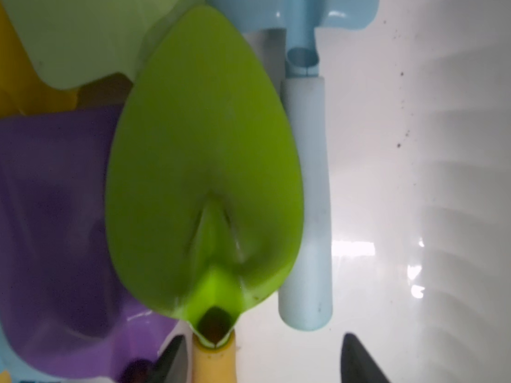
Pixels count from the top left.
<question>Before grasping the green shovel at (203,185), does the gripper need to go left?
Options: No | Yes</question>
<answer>Yes</answer>
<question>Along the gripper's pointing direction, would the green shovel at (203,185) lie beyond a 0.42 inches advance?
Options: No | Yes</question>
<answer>Yes</answer>
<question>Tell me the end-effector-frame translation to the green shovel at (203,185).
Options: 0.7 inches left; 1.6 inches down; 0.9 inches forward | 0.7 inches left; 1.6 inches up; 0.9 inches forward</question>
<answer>0.7 inches left; 1.6 inches up; 0.9 inches forward</answer>
